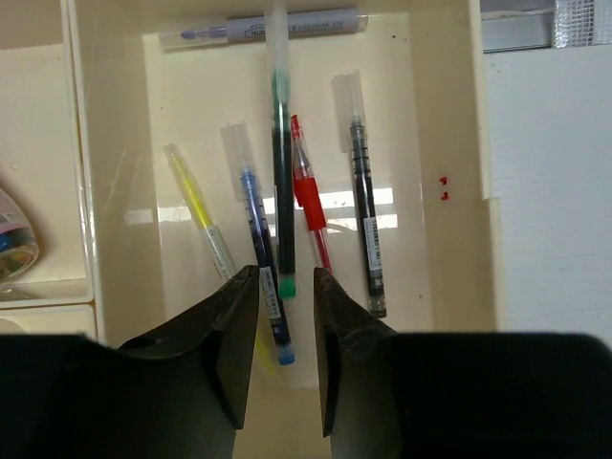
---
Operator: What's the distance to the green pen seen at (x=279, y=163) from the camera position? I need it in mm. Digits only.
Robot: 213
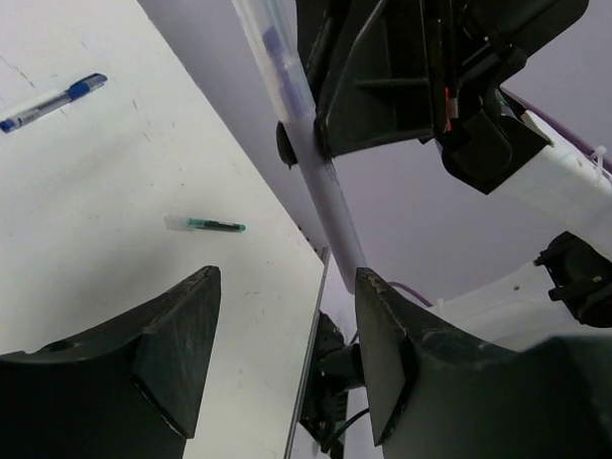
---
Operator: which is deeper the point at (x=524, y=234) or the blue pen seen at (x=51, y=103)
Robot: point at (x=524, y=234)
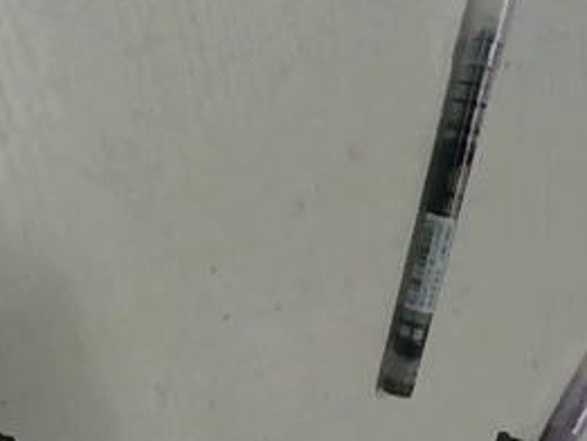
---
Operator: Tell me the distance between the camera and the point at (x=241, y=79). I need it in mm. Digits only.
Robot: 220
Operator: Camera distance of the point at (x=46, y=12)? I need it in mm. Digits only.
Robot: 186
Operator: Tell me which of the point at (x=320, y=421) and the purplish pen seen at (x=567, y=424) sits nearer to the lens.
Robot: point at (x=320, y=421)
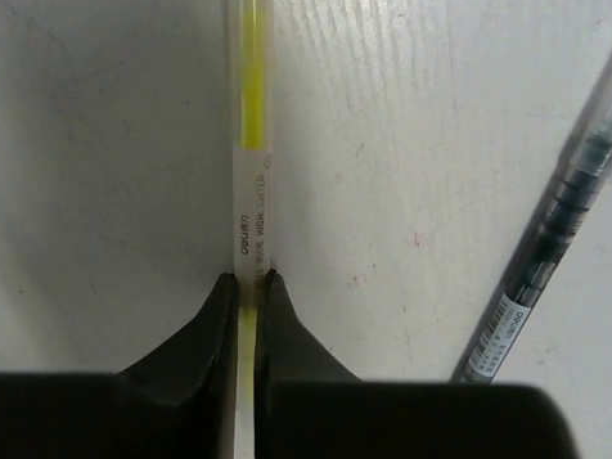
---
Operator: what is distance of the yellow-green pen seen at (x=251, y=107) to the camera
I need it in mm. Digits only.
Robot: 121
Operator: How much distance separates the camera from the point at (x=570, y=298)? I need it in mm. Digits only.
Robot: 170
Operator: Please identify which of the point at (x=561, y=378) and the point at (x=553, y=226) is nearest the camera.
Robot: point at (x=553, y=226)
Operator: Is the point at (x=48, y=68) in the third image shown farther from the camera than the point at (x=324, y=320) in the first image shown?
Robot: Yes
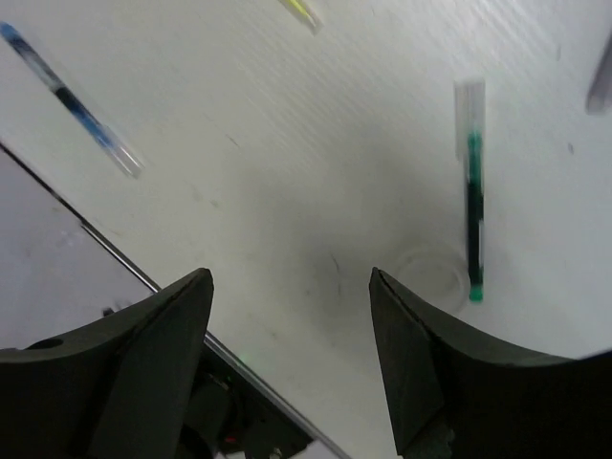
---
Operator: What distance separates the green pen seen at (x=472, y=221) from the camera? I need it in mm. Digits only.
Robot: 237
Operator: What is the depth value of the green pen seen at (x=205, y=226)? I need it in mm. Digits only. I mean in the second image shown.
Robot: 494
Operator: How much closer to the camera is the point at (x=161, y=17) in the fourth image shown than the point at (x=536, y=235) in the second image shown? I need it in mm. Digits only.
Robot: 641
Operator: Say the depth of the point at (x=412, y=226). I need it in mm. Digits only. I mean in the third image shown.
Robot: 270
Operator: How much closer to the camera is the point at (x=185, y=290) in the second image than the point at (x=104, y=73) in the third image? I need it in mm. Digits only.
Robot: 83
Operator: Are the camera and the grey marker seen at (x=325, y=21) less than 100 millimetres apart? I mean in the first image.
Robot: No
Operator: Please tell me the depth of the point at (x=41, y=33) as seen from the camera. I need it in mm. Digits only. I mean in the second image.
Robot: 390
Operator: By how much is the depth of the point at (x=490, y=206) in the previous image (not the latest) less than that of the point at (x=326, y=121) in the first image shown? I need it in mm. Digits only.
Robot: 72
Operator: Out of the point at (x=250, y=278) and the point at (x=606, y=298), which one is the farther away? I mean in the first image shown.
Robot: point at (x=606, y=298)
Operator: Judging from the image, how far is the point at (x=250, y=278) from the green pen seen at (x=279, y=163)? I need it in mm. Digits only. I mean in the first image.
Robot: 103
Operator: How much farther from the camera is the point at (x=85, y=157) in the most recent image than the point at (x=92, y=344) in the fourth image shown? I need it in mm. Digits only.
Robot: 153
